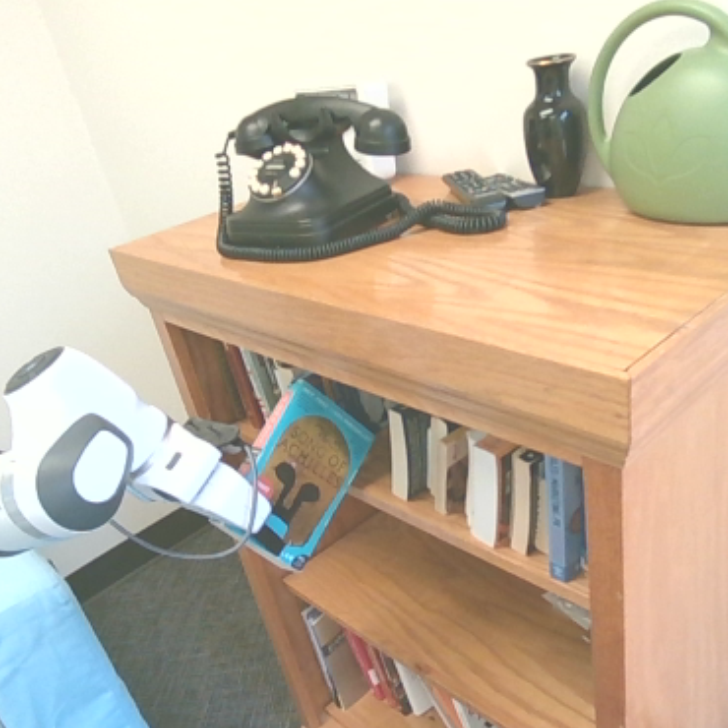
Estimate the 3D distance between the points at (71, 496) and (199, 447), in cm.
14.1
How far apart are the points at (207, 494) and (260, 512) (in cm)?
5.9
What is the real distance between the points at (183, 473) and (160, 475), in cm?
2.8
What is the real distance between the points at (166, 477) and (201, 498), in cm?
4.1
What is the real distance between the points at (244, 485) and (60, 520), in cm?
18.0
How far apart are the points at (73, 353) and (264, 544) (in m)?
0.31
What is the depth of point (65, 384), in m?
0.71
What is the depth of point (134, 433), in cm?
75.7
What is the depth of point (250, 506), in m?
0.80
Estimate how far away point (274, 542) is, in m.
0.93
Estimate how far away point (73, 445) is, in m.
0.68
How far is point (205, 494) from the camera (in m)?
0.78
